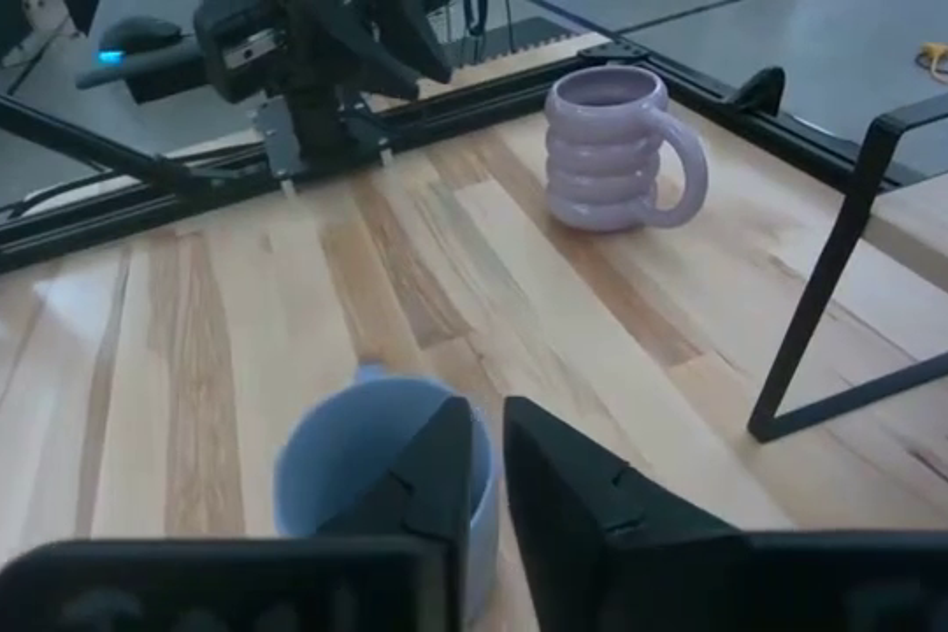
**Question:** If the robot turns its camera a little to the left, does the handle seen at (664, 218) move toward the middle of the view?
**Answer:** no

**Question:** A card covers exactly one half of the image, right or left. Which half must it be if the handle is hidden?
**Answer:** right

